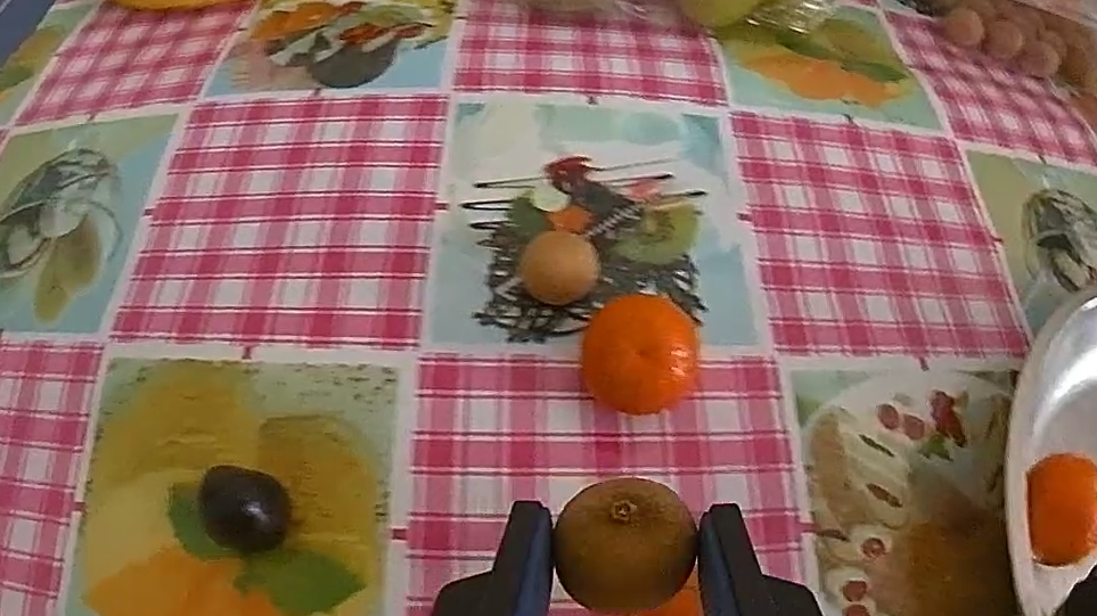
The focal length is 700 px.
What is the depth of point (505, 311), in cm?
24.0
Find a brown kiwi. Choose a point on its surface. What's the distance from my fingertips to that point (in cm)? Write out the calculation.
Where the fingertips would meet: pixel (615, 519), depth: about 13.1 cm
Brown kiwi: pixel (627, 540), depth: about 11.5 cm
Forward = object depth - fingertip depth = 11.5 - 13.1 = -1.6 cm
Right of the fingertips: about 0.2 cm
Down from the fingertips: about 0.0 cm
Total distance = sqrt(forward^2 + right^2 + down^2) = sqrt((-1.6)^2 + 0.2^2 + 0.0^2) = 1.6 cm
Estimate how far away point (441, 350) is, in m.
0.229
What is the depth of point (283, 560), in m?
0.187
